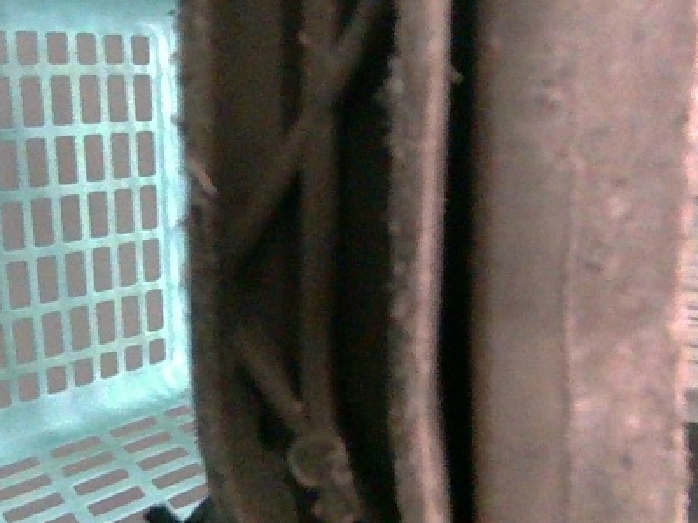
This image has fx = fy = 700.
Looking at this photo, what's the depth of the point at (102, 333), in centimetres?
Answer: Approx. 32.8 cm.
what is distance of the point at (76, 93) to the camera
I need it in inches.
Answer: Approx. 11.5 in.
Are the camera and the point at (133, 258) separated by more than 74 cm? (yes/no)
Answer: No.
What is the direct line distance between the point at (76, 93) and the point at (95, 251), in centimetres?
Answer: Approx. 7.2 cm.
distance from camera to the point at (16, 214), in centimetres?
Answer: Approx. 28.8 cm.
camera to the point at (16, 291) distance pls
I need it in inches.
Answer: Approx. 11.6 in.
